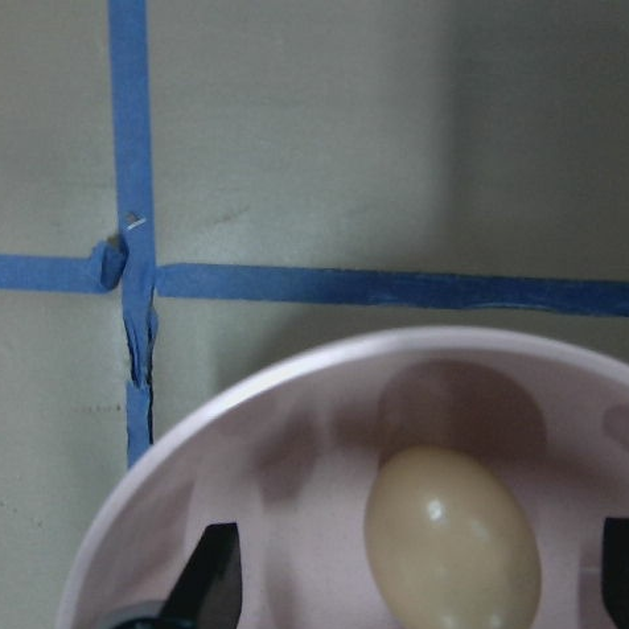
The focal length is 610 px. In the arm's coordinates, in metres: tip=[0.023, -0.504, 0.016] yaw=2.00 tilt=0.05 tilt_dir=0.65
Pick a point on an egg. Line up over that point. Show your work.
Egg: pixel (452, 542)
Where the gripper would land: (417, 539)
Offset right in the image ≈ 0.008 m
Offset up in the image ≈ 0.005 m
Image right, in the arm's axes = (cos(yaw), sin(yaw)) = (cos(2.00), sin(2.00)) = (-0.416, 0.909)
Image up, in the arm's axes = (-sin(yaw), cos(yaw)) = (-0.909, -0.416)
Move = offset right × image right + offset up × image up = 0.008 × (-0.416, 0.909) + 0.005 × (-0.909, -0.416) = (-0.008, 0.005) m
Goal = tip + move = (0.023, -0.504) + (-0.008, 0.005) = (0.015, -0.499) m
Length of the move = √((-0.008)² + 0.005²) = 0.009 m
Lined up already (within 0.02 m)? 0.009 < 0.02, so yes
